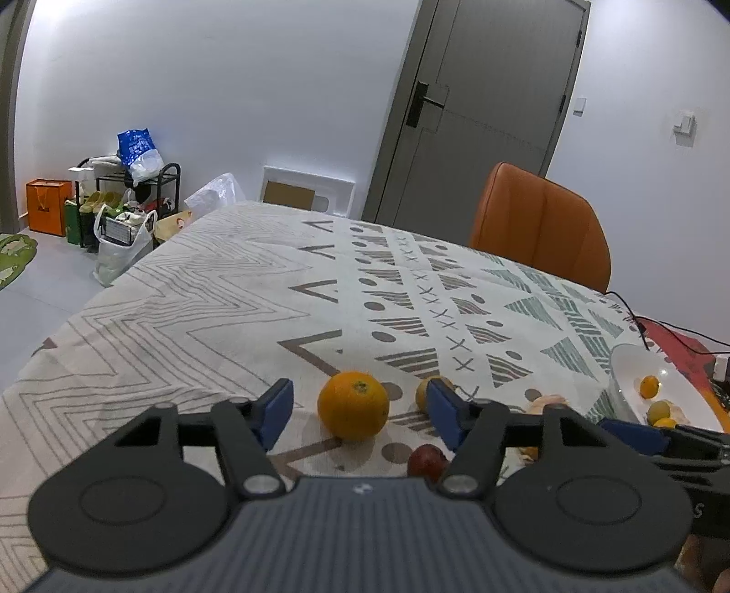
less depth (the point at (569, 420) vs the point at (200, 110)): point at (569, 420)
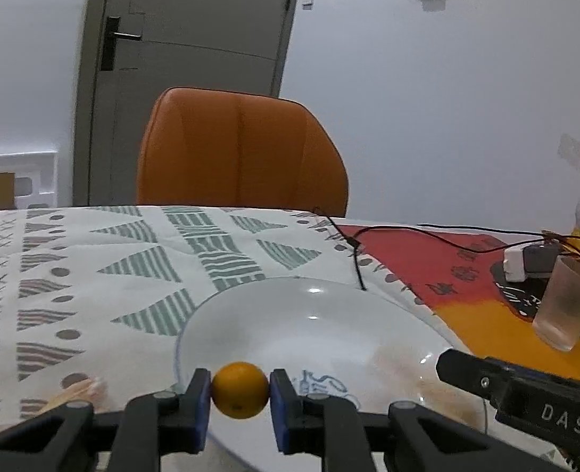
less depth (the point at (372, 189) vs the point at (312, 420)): point at (312, 420)
